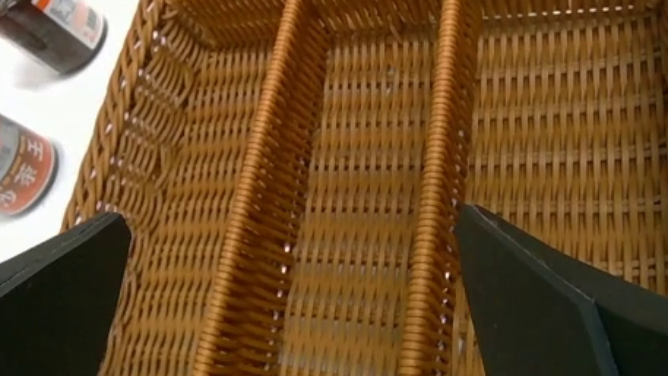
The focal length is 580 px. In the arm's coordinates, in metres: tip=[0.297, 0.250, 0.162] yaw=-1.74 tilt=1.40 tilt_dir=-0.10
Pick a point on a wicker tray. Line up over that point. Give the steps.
Wicker tray: at (421, 3)
Spot straight below the gripper: (422, 323)
Error right in the image ≈ 0.025 m
Error up in the image ≈ 0.153 m
Image right, in the arm's axes = (cos(yaw), sin(yaw)) = (cos(-1.74), sin(-1.74)) = (-0.168, -0.986)
Image up, in the arm's axes = (-sin(yaw), cos(yaw)) = (0.986, -0.168)
Move = error right × image right + error up × image up = 0.025 × (-0.168, -0.986) + 0.153 × (0.986, -0.168) = (0.147, -0.050) m
New position = tip + move = (0.297, 0.250) + (0.147, -0.050) = (0.444, 0.200) m
Distance to move = √(0.147² + (-0.050)²) = 0.155 m
Already lined up (within 0.02 m)? 0.155 ≥ 0.02, so no
